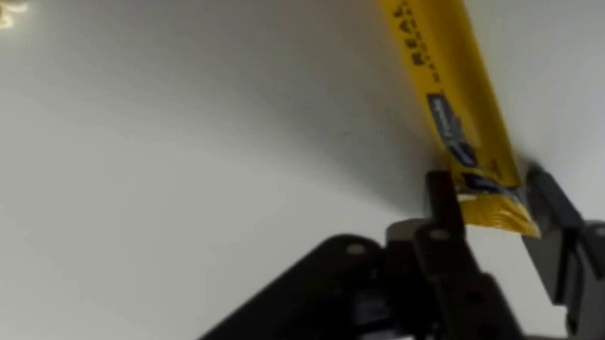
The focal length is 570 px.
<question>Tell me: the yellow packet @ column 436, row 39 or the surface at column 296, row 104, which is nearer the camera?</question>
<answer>The yellow packet @ column 436, row 39</answer>
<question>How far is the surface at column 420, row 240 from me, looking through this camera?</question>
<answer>0.124 m</answer>
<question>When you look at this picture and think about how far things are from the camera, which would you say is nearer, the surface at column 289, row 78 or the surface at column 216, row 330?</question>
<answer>The surface at column 216, row 330</answer>
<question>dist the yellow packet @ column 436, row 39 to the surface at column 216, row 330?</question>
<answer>0.081 m</answer>
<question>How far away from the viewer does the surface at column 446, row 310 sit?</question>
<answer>0.092 m</answer>
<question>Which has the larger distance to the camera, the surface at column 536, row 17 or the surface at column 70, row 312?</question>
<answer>The surface at column 70, row 312</answer>
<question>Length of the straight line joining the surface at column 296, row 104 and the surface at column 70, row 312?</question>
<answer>0.114 m</answer>
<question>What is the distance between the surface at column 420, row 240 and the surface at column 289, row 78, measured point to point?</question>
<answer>0.064 m</answer>
